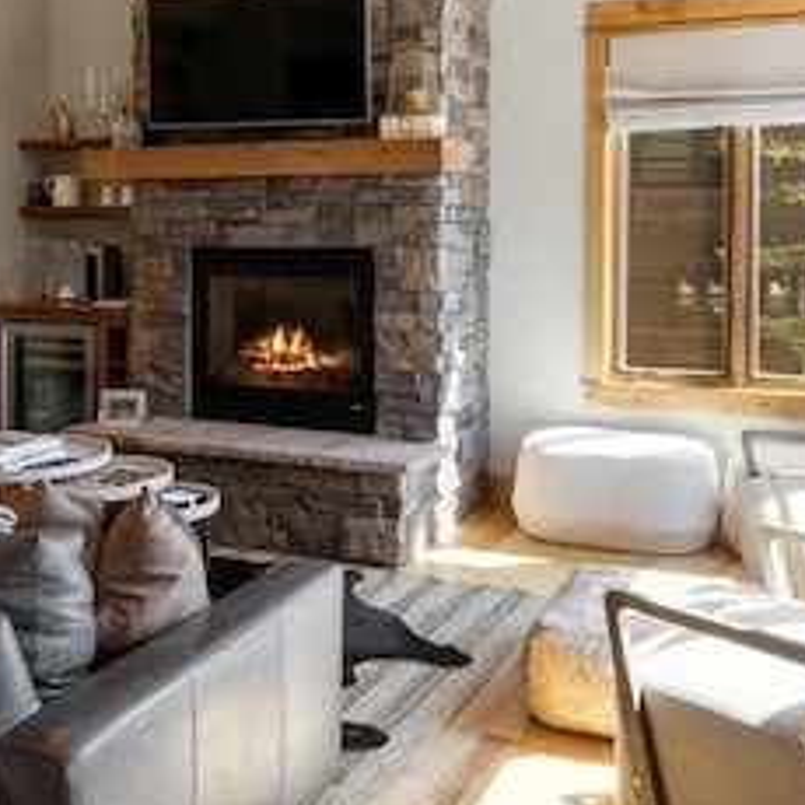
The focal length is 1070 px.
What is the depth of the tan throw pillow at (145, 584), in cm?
187.0
